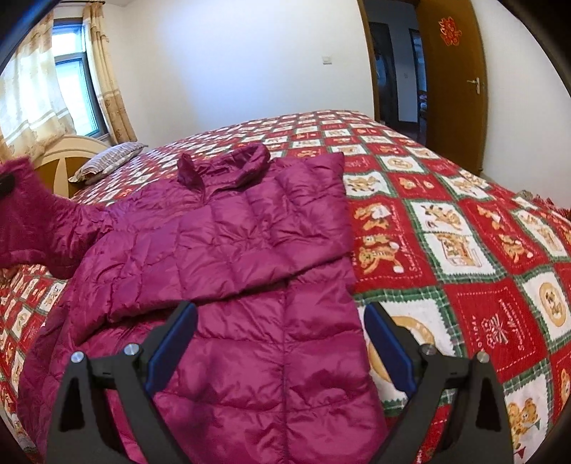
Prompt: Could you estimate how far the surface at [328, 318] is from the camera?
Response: 14.2 cm.

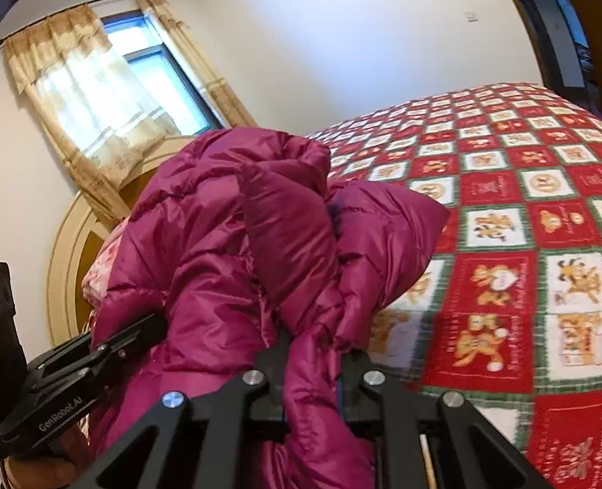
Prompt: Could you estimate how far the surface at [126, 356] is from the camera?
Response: 11.9 cm.

